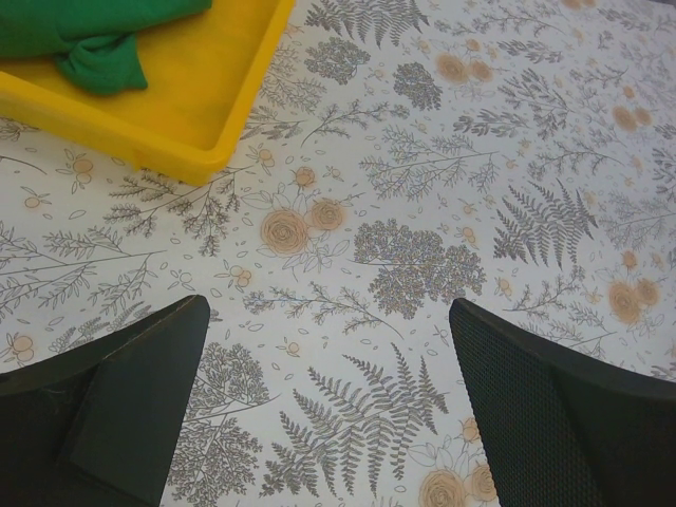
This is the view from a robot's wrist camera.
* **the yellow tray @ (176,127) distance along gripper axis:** 0.213 m.
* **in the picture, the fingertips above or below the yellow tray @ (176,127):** Below.
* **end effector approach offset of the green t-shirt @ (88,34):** 0.238 m.
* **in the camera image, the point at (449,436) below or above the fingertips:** Below.
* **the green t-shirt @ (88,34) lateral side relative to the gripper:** Left.
